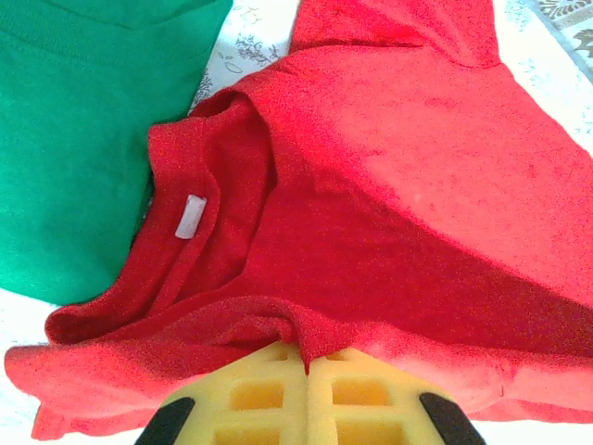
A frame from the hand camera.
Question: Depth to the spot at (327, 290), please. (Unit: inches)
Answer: 10.1

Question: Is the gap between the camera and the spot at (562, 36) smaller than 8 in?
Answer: No

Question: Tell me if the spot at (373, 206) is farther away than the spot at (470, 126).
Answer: No

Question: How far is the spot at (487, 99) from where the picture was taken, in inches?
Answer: 13.0

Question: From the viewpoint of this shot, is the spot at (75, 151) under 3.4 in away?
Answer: No

